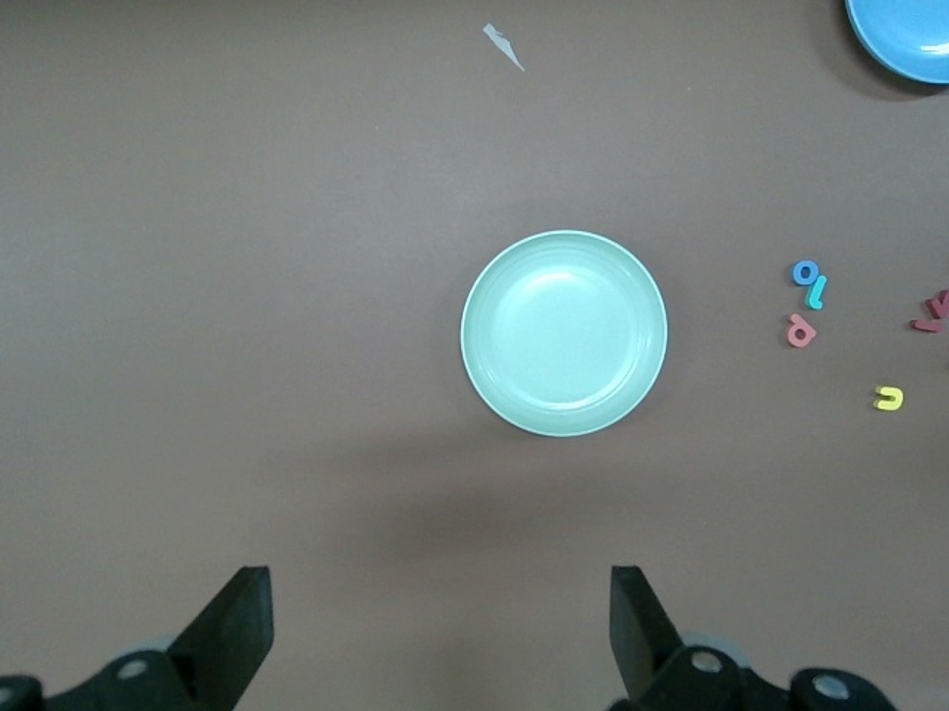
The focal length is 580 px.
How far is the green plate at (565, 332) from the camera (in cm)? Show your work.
Real span ≈ 19.6 cm
Edge pixels: (564, 231), (564, 436)
Span in pixels = 436 - 231 = 205 px
Depth = focal length × real span / span in pixels = 580 × 19.6 / 205 = 55.5 cm
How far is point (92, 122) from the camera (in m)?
0.544
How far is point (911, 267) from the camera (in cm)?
56.8
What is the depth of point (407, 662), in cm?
60.7
